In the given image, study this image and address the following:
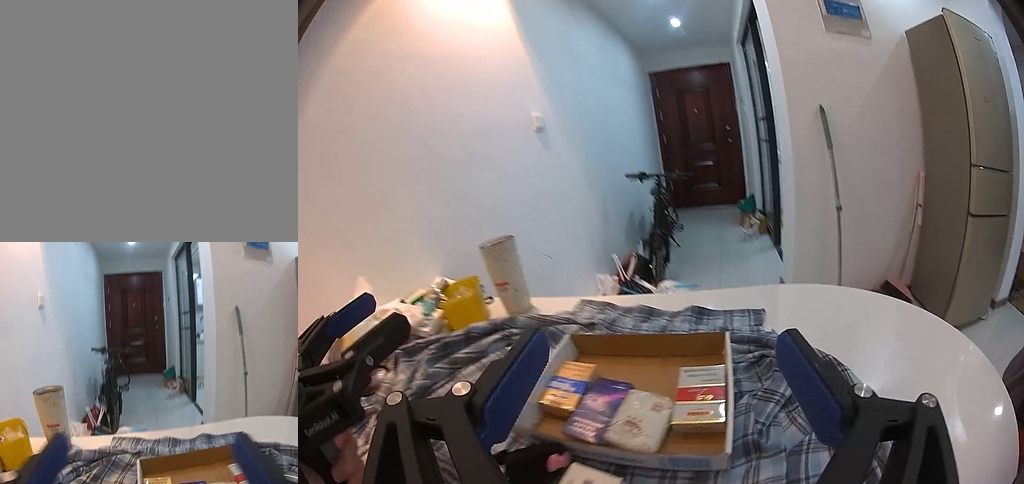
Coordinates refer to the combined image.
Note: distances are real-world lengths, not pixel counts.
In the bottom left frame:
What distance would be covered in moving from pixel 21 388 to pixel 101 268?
3403 millimetres

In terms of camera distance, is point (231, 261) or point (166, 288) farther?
point (166, 288)

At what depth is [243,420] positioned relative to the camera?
23.21 inches

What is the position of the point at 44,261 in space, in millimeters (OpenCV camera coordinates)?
(-743, -737, 1190)

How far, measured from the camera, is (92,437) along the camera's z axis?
0.542 m

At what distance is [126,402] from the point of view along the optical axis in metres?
2.861

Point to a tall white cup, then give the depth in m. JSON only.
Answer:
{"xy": [52, 410], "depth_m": 0.437}

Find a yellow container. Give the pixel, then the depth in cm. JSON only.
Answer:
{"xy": [13, 447], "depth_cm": 36.1}

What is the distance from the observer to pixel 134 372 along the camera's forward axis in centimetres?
430.8

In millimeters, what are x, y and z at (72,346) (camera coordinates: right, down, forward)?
(-756, -171, 1924)

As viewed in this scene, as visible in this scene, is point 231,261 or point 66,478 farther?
point 231,261

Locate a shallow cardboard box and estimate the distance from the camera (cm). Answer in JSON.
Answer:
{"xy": [186, 459], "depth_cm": 38.6}

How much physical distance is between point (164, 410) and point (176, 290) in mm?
1912

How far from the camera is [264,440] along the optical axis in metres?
0.458

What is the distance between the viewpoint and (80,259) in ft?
7.071

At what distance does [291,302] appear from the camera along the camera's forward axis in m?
1.526

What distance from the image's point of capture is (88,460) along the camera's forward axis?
0.388 m

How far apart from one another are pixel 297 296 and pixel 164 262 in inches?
116.96

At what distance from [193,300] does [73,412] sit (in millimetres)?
1914

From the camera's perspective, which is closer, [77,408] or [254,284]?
[254,284]
